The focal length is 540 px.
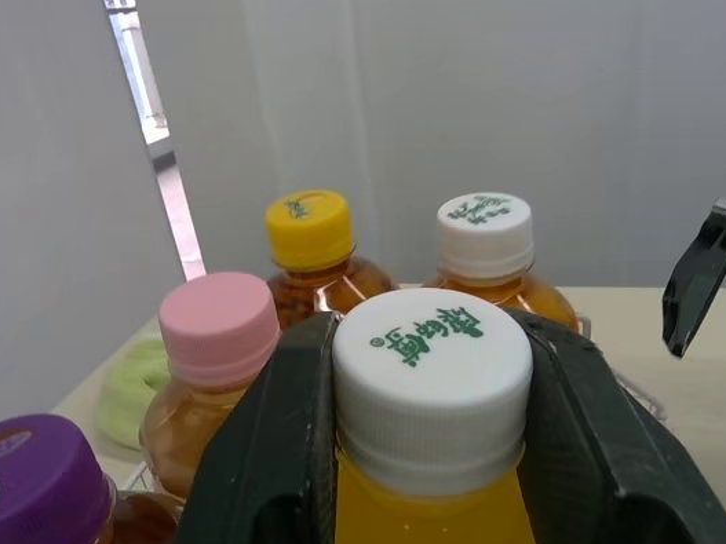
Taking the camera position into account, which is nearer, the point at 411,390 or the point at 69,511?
the point at 411,390

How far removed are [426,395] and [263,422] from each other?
0.071 feet

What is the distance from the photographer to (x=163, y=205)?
86.5cm

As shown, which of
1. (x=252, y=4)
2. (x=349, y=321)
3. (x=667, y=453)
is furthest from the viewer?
(x=252, y=4)

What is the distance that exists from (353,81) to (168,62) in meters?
0.285

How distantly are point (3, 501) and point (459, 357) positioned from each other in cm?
9.4

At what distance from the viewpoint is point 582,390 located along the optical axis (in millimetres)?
68

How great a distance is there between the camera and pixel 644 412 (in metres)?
0.065

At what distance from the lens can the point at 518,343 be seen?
3.18 inches

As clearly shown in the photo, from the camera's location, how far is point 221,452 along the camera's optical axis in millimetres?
63

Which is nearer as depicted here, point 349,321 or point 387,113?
point 349,321

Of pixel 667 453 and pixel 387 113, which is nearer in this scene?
pixel 667 453

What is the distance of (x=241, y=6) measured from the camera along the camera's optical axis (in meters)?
0.759

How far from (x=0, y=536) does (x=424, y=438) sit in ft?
0.281

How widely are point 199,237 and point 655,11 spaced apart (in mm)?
751

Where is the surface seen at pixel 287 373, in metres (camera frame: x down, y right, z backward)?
(0.014, -0.010, -0.073)

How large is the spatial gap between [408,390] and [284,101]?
0.795m

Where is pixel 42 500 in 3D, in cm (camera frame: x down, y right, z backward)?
(4.5, -6.3, -10.7)

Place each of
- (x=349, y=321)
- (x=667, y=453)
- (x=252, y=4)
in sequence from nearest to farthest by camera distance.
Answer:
1. (x=667, y=453)
2. (x=349, y=321)
3. (x=252, y=4)

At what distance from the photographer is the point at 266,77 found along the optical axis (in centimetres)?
80.0

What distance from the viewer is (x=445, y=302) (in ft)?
0.305

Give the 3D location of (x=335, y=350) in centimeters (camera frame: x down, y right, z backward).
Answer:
(1.2, -0.4, -8.2)

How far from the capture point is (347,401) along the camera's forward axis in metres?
0.079
